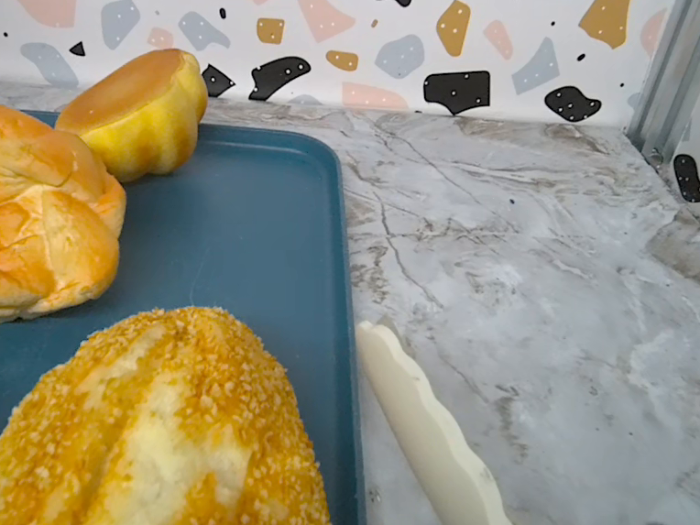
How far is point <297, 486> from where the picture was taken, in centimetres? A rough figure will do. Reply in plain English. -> The range from the camera to point <297, 486> is 17 centimetres.
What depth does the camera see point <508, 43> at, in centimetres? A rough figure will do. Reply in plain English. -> From the lens, point <508, 43> is about 49 centimetres away.
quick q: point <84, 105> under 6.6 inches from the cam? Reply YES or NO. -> NO
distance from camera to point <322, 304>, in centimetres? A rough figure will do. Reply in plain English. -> The camera is separated from point <322, 304> by 29 centimetres.
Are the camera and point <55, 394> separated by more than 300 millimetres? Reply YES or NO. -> NO
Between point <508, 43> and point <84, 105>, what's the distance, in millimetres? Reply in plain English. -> The distance from point <508, 43> to point <84, 105> is 328 millimetres.
